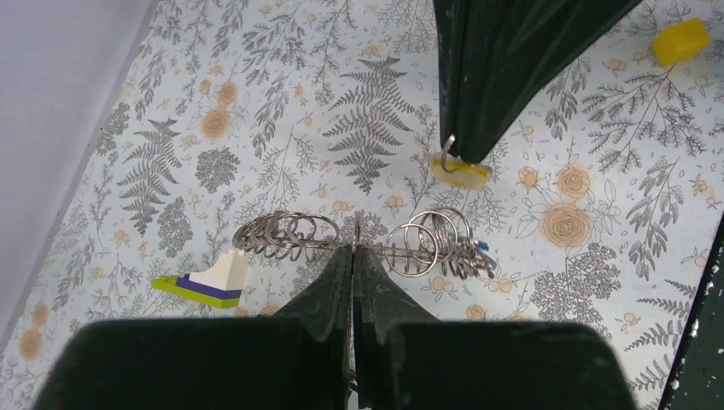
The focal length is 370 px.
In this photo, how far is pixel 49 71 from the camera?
0.464 metres

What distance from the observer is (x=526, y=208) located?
347 mm

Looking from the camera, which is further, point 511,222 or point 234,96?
point 234,96

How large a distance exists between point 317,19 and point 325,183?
0.681 feet

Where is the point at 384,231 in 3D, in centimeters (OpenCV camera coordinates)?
(2.2, 2.3, 38.0)

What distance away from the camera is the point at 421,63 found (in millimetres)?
399

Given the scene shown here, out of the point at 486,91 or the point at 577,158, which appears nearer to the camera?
the point at 486,91

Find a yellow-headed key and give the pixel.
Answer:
[461,173]

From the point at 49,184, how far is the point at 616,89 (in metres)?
0.702

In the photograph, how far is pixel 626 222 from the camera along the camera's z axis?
0.322 metres

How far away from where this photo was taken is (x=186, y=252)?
1.451ft

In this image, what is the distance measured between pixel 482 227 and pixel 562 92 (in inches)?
6.02

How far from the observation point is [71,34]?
1.547 feet

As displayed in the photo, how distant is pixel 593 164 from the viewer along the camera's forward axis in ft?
1.105

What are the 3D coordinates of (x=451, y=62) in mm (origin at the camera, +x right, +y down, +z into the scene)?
(25, -41, 104)

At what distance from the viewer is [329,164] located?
41.0 centimetres

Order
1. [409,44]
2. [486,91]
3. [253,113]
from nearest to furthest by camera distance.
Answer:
[486,91] < [409,44] < [253,113]
